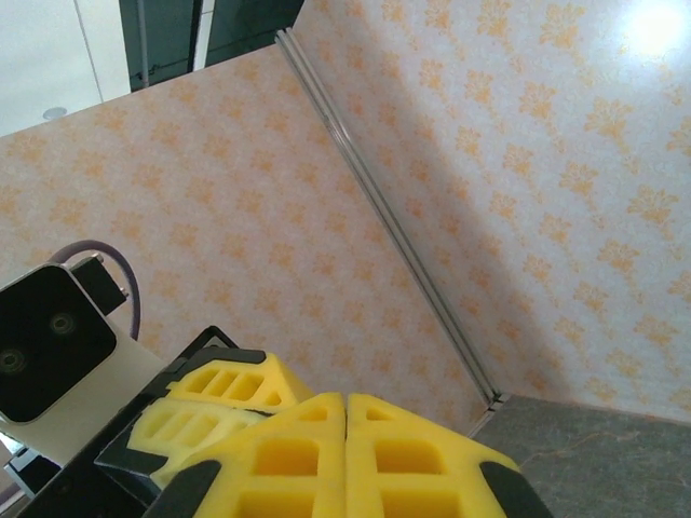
nearer of the spot at pixel (663, 82) and the spot at pixel (632, 332): spot at pixel (663, 82)
the spot at pixel (438, 99) range from camera (centimetres): 69.9
distance from camera to the spot at pixel (549, 40) (centimetres): 51.6
camera depth of the spot at pixel (176, 251) (centimetres): 77.0
the spot at pixel (246, 418) distance from lens (centimetres): 11.7
